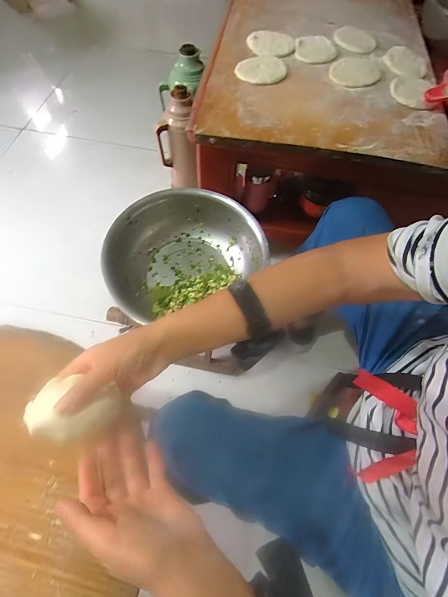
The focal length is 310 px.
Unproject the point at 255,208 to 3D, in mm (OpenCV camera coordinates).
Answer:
(104, -295, 1001)

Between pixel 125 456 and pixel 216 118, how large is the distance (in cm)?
60.7

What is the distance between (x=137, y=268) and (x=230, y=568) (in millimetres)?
575

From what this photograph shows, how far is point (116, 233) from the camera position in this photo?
2.137ft

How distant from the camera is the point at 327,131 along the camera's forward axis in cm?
61.2

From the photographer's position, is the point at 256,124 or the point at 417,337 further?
the point at 256,124

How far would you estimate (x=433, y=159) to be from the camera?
58.8 centimetres

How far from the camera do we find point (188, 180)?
113.3 cm

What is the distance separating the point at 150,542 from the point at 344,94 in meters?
0.83

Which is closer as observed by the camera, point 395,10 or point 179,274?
point 179,274

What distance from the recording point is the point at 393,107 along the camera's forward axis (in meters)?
0.65

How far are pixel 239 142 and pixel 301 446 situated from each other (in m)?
0.55

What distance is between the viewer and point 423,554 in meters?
0.26

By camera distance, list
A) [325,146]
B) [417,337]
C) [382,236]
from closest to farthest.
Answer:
[382,236]
[417,337]
[325,146]

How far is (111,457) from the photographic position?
0.32 m

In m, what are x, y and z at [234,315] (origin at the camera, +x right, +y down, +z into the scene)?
(0.011, 0.018, 0.335)

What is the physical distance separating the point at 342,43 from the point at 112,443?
38.01 inches

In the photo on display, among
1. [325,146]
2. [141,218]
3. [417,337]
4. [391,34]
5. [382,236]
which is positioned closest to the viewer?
[382,236]

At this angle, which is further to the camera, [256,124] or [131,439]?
[256,124]

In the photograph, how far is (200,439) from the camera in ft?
1.30

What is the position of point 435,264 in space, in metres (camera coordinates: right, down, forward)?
(0.183, -0.029, 0.265)

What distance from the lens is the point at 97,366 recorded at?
31.4 cm

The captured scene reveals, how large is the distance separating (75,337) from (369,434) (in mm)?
822
